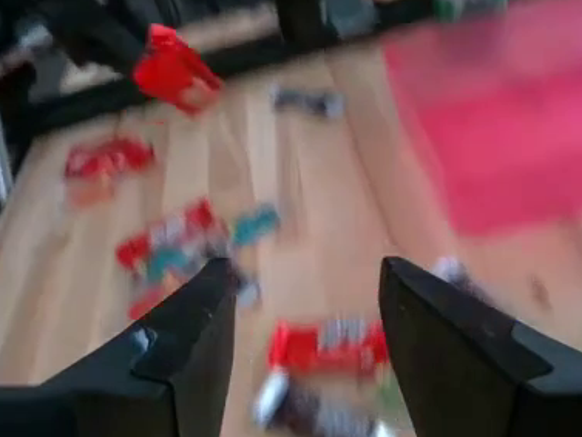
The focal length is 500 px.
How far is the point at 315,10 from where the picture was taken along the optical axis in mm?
548

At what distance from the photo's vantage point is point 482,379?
69mm

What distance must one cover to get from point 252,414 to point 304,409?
3.4 cm

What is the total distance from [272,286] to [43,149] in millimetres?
386

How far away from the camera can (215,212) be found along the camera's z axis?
43.4 centimetres

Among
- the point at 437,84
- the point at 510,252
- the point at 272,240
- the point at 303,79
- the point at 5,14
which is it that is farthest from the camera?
the point at 303,79

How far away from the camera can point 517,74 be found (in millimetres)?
460

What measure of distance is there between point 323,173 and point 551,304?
20.4cm

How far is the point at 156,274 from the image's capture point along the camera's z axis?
0.384 m

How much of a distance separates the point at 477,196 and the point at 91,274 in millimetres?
311

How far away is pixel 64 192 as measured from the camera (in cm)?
50.5

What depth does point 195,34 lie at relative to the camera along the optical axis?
28.40 inches

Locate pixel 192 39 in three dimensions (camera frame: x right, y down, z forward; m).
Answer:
(-0.144, -0.260, 0.715)

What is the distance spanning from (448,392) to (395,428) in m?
0.217

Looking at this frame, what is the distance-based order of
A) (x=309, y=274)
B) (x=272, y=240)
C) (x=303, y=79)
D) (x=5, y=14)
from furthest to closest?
(x=303, y=79) > (x=272, y=240) > (x=309, y=274) > (x=5, y=14)

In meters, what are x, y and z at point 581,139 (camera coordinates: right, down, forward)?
(0.222, -0.061, 0.389)

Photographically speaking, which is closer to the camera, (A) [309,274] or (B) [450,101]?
(A) [309,274]

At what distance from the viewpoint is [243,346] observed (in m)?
0.334

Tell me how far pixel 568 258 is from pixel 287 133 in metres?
0.267

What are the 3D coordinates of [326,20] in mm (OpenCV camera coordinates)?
(40, -225, 565)

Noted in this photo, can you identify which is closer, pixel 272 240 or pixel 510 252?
pixel 510 252

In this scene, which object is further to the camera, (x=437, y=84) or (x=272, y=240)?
(x=437, y=84)

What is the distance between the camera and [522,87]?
1.475ft
